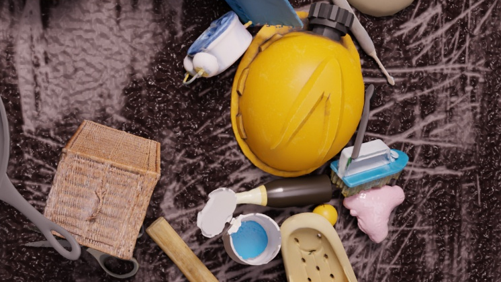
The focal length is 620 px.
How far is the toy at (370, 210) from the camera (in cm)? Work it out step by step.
Edge pixels: (343, 200), (403, 200)
True size ≈ 9.7 cm
Apparent size = 403 − 343 = 60 px
Distance = focal length × true size / apparent size = 620 × 9.7 / 60 = 100.2 cm
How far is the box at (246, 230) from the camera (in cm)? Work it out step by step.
Edge pixels: (197, 225), (278, 225)
True size ≈ 11.7 cm
Apparent size = 278 − 197 = 81 px
Distance = focal length × true size / apparent size = 620 × 11.7 / 81 = 89.6 cm
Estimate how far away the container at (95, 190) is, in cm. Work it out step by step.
Edge pixels: (123, 130), (84, 246)
True size ≈ 15.8 cm
Apparent size = √((123 − 84)² + (246 − 130)²) = 122 px
Distance = focal length × true size / apparent size = 620 × 15.8 / 122 = 80.3 cm
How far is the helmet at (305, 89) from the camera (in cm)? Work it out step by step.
Edge pixels: (310, 5), (309, 173)
True size ≈ 24.4 cm
Apparent size = √((310 − 309)² + (173 − 5)²) = 168 px
Distance = focal length × true size / apparent size = 620 × 24.4 / 168 = 90.0 cm
